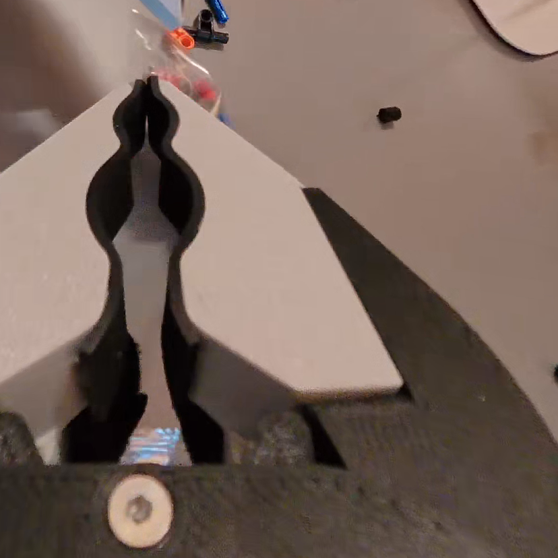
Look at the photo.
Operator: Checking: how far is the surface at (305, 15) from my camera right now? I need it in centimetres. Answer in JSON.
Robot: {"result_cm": 27.0}
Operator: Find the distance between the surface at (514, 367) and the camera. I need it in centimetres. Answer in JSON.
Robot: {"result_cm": 28.2}
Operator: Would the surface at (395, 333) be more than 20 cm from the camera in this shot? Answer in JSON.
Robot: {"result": false}
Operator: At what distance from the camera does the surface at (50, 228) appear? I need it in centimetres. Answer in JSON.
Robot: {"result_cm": 8.0}
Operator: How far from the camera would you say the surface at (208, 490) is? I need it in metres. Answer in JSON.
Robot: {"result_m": 0.058}
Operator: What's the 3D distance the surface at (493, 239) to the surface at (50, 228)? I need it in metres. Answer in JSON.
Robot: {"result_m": 0.252}
